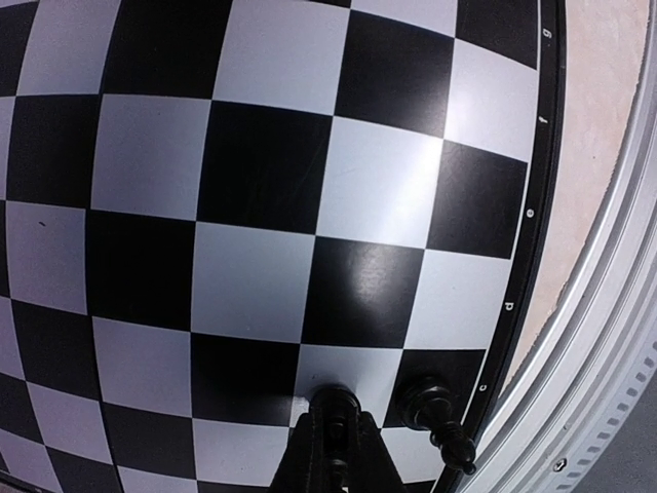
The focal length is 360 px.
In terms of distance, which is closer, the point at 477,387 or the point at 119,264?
the point at 119,264

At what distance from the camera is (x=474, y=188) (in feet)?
0.324

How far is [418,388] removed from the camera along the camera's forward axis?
0.106 metres

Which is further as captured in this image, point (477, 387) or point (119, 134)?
point (477, 387)

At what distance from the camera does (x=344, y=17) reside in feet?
0.275

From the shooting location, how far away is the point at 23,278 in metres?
0.084

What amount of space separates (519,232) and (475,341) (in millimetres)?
38

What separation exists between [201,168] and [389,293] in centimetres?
6.1

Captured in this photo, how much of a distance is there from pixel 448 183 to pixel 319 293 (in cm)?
4.7

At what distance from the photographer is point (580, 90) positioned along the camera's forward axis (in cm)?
11.6

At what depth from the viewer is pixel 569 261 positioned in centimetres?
13.1

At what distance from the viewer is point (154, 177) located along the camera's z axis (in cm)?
8.5

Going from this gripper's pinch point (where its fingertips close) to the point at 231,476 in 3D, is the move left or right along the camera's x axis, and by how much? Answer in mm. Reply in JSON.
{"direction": "left", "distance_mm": 36}

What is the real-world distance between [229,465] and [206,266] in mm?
73

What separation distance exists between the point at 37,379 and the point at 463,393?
0.150 meters

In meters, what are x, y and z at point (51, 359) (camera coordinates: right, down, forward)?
(-0.091, 0.037, 0.090)

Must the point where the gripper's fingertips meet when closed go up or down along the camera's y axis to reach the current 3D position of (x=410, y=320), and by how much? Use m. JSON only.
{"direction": "up", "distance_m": 0.029}

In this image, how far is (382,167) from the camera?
9.4 cm

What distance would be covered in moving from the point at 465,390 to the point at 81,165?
5.50 inches

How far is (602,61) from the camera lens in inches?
4.52

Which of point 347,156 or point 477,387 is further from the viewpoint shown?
point 477,387

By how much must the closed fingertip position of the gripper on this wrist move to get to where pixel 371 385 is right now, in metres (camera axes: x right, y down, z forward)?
(0.012, -0.008, 0.013)

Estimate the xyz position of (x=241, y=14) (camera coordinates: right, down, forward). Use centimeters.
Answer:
(-2.3, -6.1, 8.0)

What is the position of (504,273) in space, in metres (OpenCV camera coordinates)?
(0.056, 0.008, 0.106)

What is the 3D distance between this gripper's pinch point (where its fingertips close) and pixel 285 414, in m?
0.019
